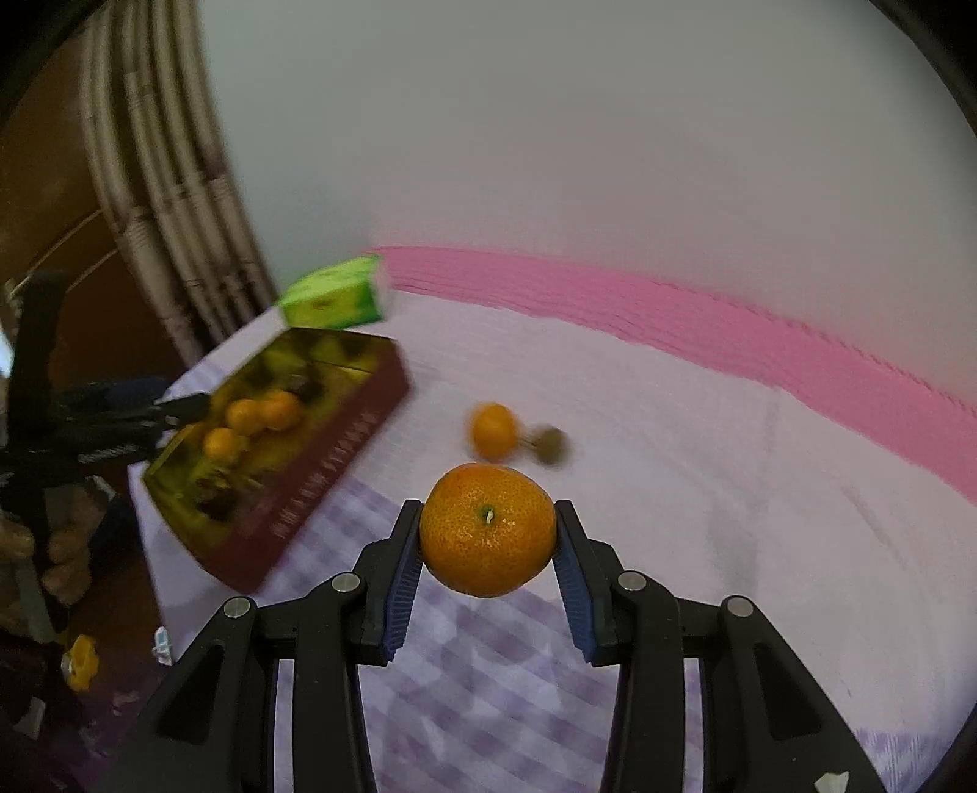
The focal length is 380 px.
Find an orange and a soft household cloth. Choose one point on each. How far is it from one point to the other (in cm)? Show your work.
Orange: pixel (486, 518), depth ≈ 9.6 cm
Soft household cloth: pixel (720, 488), depth ≈ 21.0 cm
Offset across the image ≈ 15.6 cm
Depth offset = 21.0 − 9.6 = 11.4 cm
Distance = √(offset across the image² + depth offset²) = √(15.6² + 11.4²) = 19.3 cm
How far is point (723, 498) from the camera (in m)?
0.20
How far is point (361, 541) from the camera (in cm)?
22.4
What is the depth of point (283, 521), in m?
0.22
